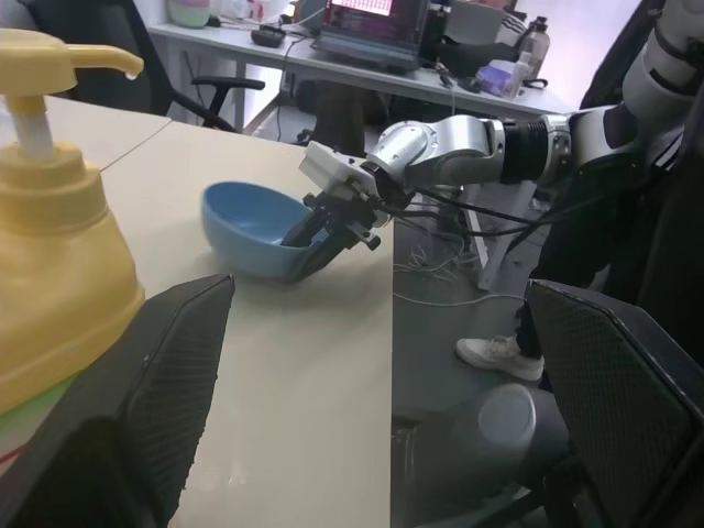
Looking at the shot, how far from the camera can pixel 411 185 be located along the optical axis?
41.1cm

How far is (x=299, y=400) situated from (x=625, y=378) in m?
0.270

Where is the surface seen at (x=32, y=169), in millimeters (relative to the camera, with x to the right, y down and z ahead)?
(-90, -27, 122)

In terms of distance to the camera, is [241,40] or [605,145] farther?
[241,40]

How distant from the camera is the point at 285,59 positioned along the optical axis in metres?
1.275

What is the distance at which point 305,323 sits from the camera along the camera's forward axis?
0.375m

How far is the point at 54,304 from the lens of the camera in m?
0.128

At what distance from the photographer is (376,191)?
38.3 centimetres

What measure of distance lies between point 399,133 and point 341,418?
0.257 meters

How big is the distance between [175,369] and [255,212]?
408 mm

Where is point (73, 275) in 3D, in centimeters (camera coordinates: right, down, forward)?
(-8.6, 0.3, 13.2)

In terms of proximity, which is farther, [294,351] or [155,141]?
[155,141]

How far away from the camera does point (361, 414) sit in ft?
1.019

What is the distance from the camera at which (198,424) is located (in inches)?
3.10

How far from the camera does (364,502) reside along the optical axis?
25.9 centimetres

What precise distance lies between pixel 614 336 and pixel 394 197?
1.120 ft

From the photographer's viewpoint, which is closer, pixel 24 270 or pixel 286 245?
pixel 24 270

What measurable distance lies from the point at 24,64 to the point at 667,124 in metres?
0.420

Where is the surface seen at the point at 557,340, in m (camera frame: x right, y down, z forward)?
(0.043, 0.016, 0.090)

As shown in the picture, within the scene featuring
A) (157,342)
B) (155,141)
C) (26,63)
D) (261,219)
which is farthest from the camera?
(155,141)

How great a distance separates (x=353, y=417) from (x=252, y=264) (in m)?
0.162

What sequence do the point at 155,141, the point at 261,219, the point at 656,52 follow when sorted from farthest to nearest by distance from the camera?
the point at 155,141, the point at 261,219, the point at 656,52

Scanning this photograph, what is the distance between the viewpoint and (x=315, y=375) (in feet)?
1.094
